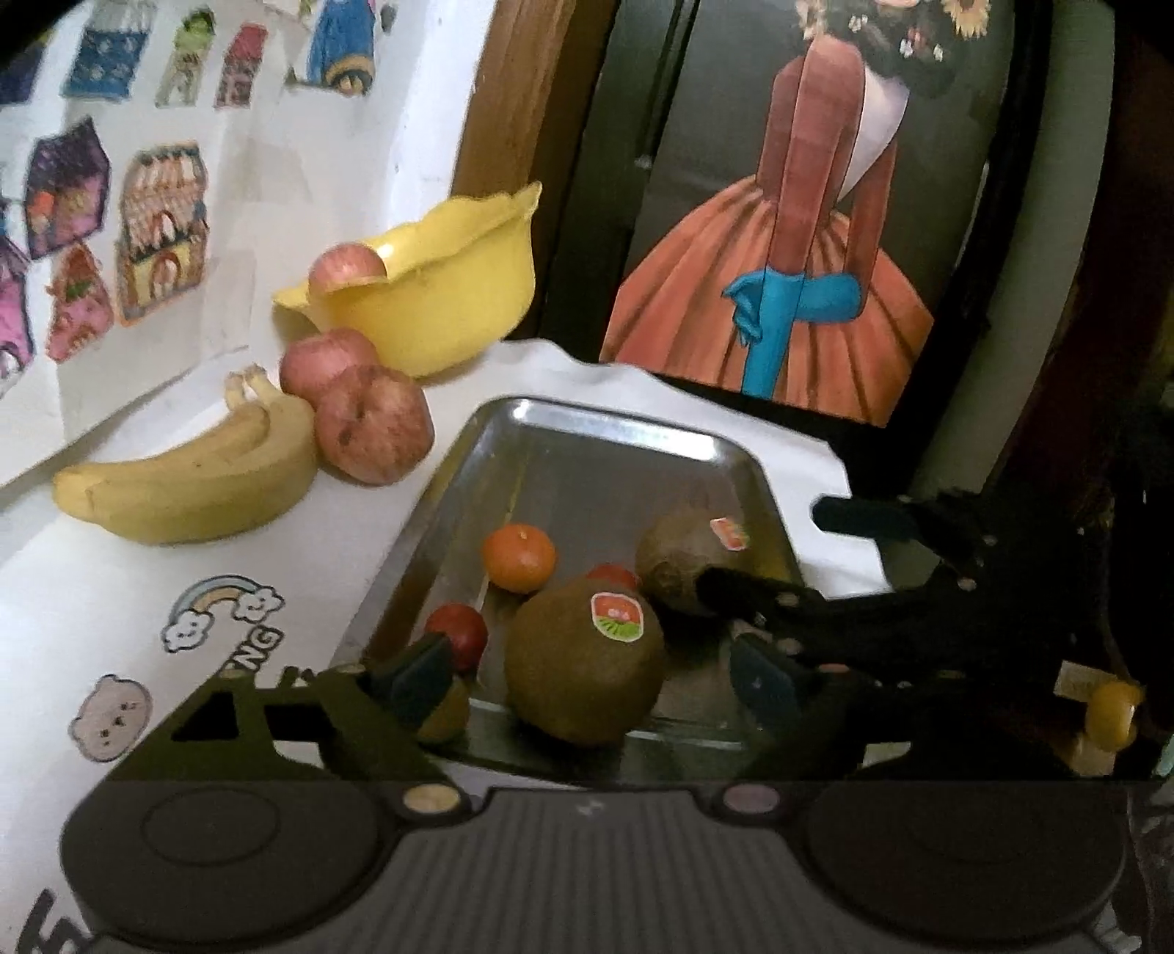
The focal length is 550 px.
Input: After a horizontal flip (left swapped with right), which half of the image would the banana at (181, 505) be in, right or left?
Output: Right.
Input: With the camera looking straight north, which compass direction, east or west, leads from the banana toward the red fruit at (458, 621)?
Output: East.
